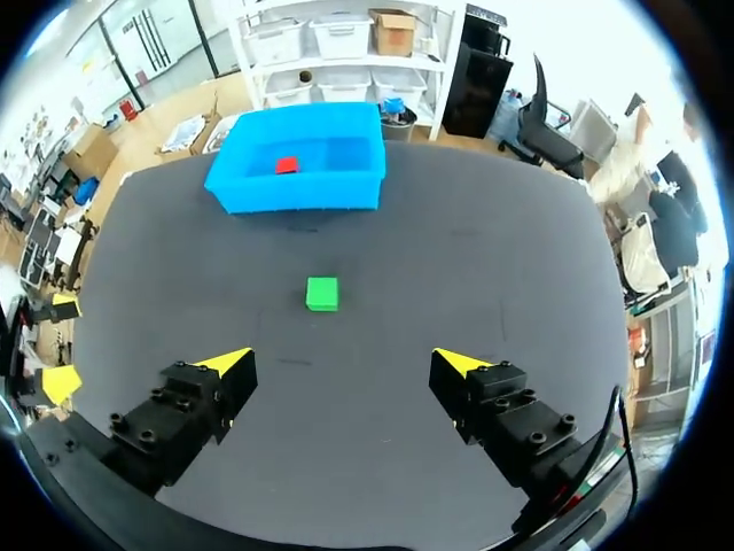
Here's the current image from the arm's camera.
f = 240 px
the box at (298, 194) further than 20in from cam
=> No.
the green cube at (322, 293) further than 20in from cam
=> No.
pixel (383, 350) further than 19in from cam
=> No.
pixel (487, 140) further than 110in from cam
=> No.
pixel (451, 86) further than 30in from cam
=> Yes.
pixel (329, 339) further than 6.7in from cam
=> Yes.
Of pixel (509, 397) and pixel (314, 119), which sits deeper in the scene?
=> Checking pixel (509, 397) against pixel (314, 119), the farther from the camera turns out to be pixel (314, 119).
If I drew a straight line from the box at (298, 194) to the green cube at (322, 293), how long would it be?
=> distance from the box at (298, 194) to the green cube at (322, 293) is roughly 5.0in
